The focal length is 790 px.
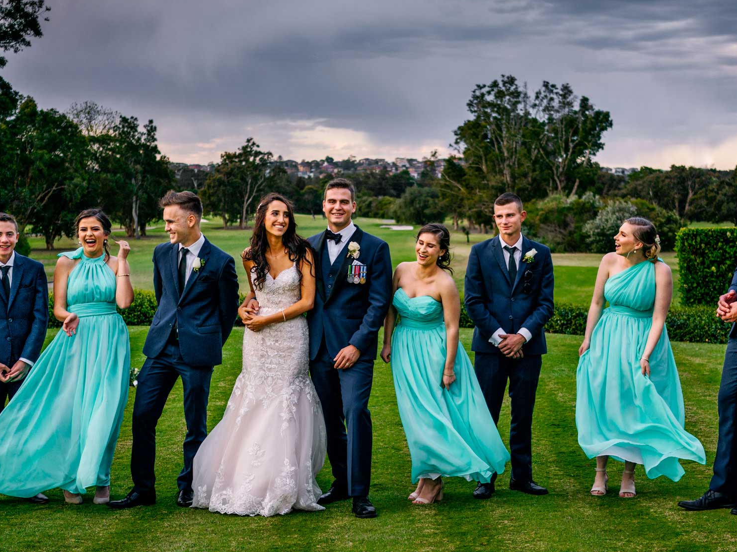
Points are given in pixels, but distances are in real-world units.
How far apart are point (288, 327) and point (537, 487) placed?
91.7 inches

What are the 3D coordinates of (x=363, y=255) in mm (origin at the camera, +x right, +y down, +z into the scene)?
(-37, -148, 5757)

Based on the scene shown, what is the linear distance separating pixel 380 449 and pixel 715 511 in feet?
11.3

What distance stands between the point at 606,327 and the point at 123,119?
7595cm

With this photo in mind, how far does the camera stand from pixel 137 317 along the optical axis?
17.0 m

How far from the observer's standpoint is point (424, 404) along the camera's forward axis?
5790mm

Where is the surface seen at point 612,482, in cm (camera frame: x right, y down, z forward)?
(206, 175, 662)

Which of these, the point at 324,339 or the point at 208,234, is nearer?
the point at 324,339

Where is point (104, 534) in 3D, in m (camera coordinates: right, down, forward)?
(-1.69, 1.66, 5.07)

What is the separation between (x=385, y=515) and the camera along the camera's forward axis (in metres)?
5.54

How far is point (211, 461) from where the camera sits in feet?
19.0

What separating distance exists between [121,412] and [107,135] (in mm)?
72671

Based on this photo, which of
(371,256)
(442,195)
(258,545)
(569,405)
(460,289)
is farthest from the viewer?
(442,195)

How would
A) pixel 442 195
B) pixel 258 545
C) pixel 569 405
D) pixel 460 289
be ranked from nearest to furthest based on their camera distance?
pixel 258 545
pixel 569 405
pixel 460 289
pixel 442 195

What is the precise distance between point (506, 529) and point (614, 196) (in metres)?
65.5

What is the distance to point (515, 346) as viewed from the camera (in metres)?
6.02

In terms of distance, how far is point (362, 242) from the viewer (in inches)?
229

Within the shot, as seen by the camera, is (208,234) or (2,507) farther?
(208,234)

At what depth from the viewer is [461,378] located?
237 inches

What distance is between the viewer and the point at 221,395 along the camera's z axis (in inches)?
412

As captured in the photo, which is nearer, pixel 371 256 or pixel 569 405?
pixel 371 256

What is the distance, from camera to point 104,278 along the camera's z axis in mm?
6164

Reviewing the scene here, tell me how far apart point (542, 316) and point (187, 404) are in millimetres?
2788
